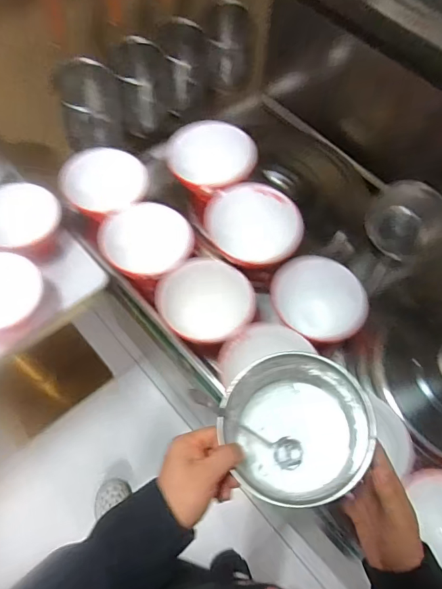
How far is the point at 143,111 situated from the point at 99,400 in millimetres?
989

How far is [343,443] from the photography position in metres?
0.50

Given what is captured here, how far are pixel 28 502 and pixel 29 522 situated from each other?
0.206 ft

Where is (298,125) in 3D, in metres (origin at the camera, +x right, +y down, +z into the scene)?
(0.209, -0.452, 1.153)

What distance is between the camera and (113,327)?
1515mm

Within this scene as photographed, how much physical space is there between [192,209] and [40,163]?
18.62 inches

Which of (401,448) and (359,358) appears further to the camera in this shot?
(359,358)

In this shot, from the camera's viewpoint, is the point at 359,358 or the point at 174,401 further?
the point at 174,401

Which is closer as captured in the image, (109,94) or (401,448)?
(401,448)

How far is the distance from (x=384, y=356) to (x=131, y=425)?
3.263 ft

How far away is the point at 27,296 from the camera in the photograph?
81.1cm

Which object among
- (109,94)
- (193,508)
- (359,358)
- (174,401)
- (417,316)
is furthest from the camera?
(174,401)

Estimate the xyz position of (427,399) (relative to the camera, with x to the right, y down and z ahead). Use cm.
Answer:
(36.2, 18.5, 70.3)

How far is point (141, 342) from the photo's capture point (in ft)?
4.90

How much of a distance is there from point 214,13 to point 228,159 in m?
0.45

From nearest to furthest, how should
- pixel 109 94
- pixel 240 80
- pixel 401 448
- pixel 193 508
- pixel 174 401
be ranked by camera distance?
pixel 193 508, pixel 401 448, pixel 109 94, pixel 240 80, pixel 174 401

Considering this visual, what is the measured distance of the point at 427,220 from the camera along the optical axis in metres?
0.89

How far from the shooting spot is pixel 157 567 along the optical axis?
376 mm

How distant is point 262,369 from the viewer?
1.542ft

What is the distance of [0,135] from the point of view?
1.06m

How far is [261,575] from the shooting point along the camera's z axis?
1.24 metres

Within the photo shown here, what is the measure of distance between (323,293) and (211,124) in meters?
0.39

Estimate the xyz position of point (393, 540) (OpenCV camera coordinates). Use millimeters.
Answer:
(163, 233, 370)
